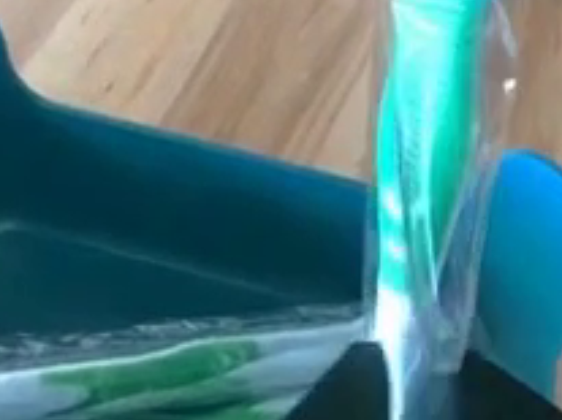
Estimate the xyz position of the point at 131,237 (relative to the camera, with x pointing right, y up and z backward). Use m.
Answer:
(-0.048, -0.009, -0.289)

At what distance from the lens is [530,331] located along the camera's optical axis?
0.241 metres

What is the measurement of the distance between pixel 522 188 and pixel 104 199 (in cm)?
12.9

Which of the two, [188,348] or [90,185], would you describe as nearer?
[188,348]

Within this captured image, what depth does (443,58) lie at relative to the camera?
0.088 meters

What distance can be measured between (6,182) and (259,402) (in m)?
0.108

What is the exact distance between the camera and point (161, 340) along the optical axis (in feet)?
0.756

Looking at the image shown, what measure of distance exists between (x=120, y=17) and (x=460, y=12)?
0.308 m

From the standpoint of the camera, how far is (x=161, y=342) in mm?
230

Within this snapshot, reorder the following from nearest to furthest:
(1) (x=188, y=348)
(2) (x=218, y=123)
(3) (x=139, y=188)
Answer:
1. (1) (x=188, y=348)
2. (3) (x=139, y=188)
3. (2) (x=218, y=123)

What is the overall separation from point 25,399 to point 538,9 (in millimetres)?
313

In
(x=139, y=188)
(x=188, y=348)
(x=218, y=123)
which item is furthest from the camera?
(x=218, y=123)

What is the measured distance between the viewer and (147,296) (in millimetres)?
284

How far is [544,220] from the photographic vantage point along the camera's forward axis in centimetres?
23.9

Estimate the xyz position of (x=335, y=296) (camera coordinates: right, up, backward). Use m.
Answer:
(0.018, -0.028, -0.285)

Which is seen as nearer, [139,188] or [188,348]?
[188,348]

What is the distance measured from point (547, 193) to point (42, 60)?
20.8 cm

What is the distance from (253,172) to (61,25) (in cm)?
14.4

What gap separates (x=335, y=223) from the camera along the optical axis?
10.65 inches

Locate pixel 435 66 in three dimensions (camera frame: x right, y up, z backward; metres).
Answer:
(0.016, 0.014, -0.088)

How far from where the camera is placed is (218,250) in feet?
0.937

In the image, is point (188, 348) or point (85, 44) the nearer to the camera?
point (188, 348)

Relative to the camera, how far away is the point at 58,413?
0.717ft
